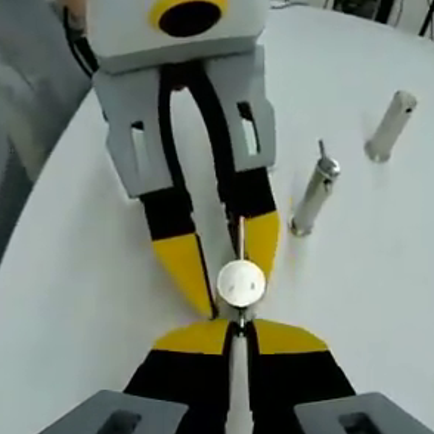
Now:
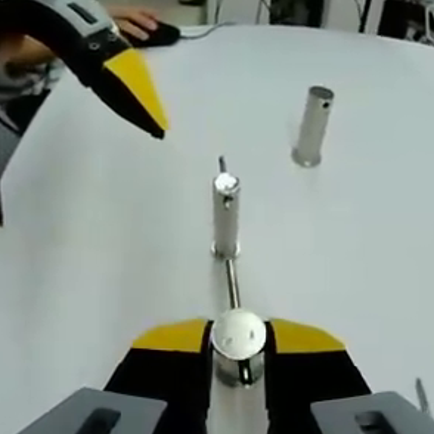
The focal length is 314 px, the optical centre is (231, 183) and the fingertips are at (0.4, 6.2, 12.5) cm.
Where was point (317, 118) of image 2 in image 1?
[397, 120]
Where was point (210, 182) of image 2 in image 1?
[311, 162]
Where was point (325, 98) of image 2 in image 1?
[409, 104]
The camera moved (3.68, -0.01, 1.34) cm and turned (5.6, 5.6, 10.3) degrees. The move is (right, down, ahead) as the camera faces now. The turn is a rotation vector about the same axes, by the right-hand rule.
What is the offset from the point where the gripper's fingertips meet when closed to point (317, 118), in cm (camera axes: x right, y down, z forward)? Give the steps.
In image 1: (397, 120)
Lens distortion: too large to triangulate
Depth by eye ~ 21.9 cm
Right of the camera ~ 6.2 cm
Down from the camera ~ -4.7 cm
Offset = (right, down, depth) - fingertips = (6.2, -4.7, 21.9) - (0.4, 6.2, 12.5) = (5.8, -10.9, 9.4) cm
Between the fingers? no
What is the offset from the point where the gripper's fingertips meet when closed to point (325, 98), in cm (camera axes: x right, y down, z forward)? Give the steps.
In image 1: (409, 104)
Lens distortion: too large to triangulate
Depth by eye ~ 20.8 cm
Right of the camera ~ 6.6 cm
Down from the camera ~ -6.0 cm
Offset = (right, down, depth) - fingertips = (6.6, -6.0, 20.8) - (0.4, 6.2, 12.5) = (6.2, -12.2, 8.3) cm
Between the fingers? no
